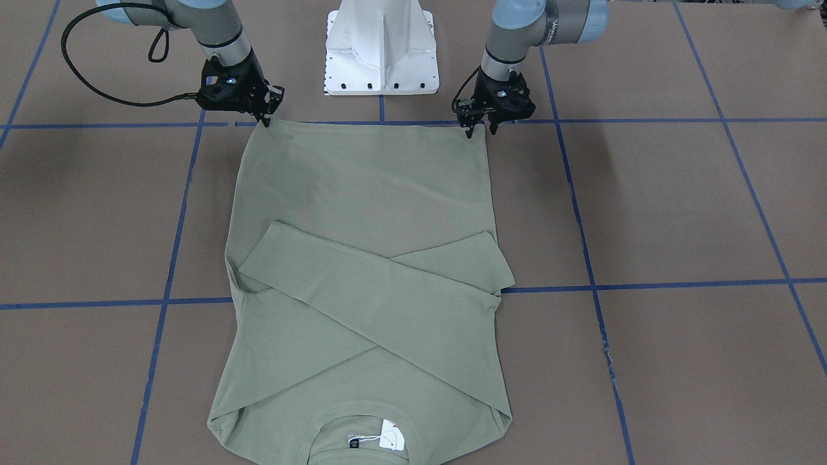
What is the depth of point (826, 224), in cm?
94.5
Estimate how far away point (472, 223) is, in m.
0.907
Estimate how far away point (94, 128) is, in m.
0.966
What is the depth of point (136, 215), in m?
0.882
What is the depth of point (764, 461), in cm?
74.8
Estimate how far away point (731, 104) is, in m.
1.072
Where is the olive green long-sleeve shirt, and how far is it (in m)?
(367, 281), 0.840 m
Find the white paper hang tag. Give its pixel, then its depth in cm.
(391, 438), 72.8 cm
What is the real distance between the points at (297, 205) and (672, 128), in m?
0.862
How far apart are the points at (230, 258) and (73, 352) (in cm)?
30.0
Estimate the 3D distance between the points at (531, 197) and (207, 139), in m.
0.705
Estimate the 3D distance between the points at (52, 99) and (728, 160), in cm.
151.6
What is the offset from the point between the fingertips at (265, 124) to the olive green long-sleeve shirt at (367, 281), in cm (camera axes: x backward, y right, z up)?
7.8, 21.8, -31.4
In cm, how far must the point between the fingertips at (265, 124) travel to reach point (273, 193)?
14.2
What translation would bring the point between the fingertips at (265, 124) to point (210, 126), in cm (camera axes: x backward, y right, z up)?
-5.4, -13.8, 0.9
